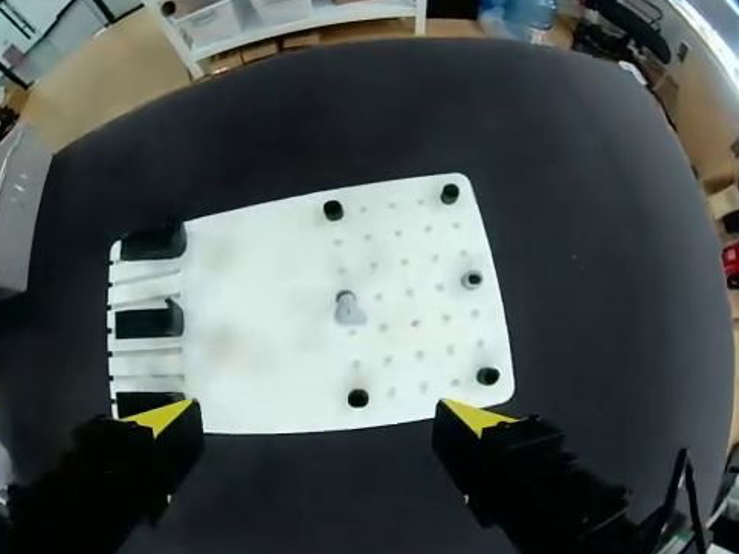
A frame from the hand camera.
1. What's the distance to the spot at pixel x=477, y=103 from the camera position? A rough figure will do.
24 cm
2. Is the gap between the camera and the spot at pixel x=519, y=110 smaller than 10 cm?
nope
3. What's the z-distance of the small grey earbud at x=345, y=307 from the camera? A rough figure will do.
17 cm
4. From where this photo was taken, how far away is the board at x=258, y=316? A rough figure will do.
20 cm
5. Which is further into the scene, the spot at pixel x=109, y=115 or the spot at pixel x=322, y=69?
the spot at pixel x=109, y=115
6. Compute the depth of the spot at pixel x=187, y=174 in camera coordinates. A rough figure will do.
24 cm
